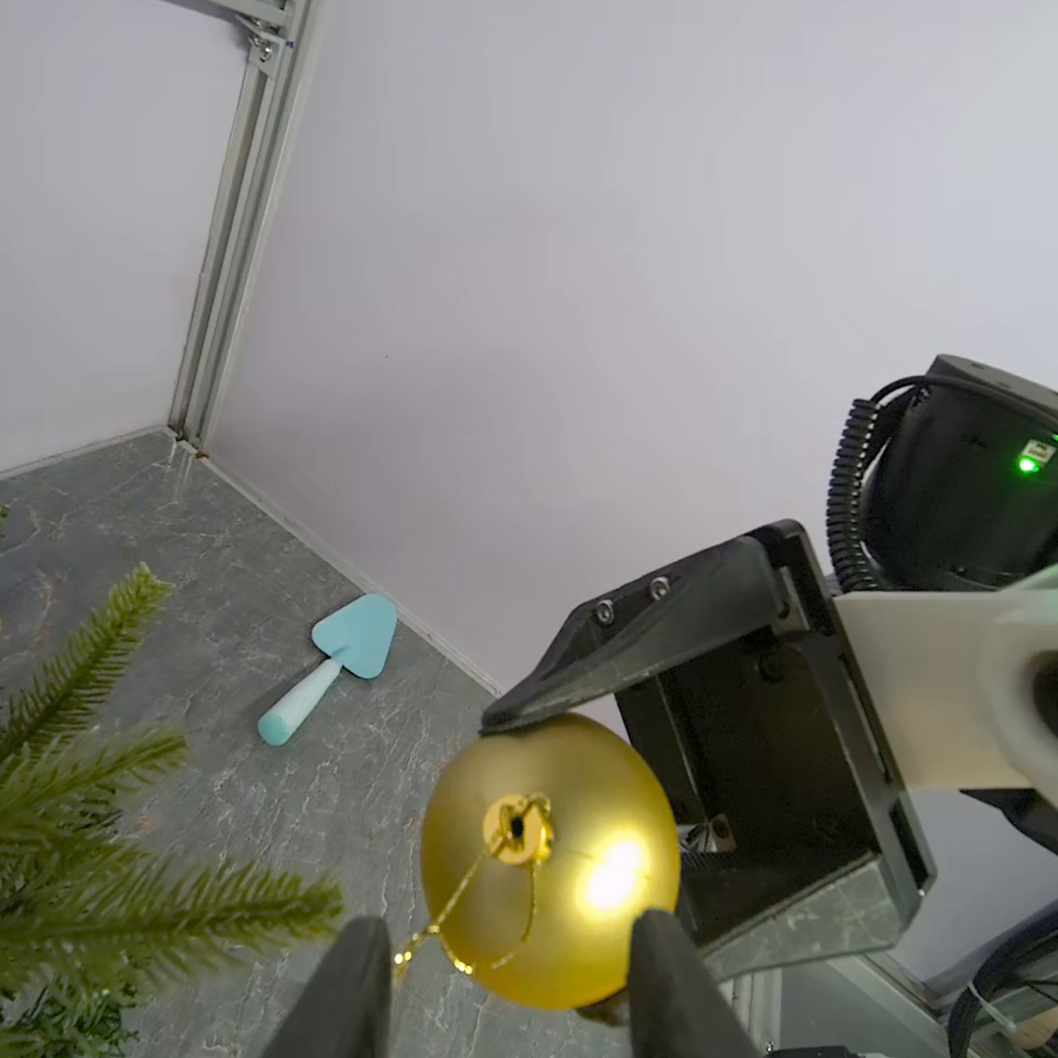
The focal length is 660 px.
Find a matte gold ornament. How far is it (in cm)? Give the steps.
Location: (549, 833)
Opposite edges: (423, 821), (675, 898)
Apparent span = √((675 − 423)² + (898 − 821)²) = 264 px
True span ≈ 5.3 cm
Distance from the camera = focal length × true span ÷ apparent span = 660 × 5.3 ÷ 264 = 13.2 cm
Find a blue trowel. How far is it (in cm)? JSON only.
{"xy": [352, 636], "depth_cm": 62.8}
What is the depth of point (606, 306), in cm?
55.5
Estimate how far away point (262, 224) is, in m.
0.640
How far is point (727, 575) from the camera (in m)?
0.163
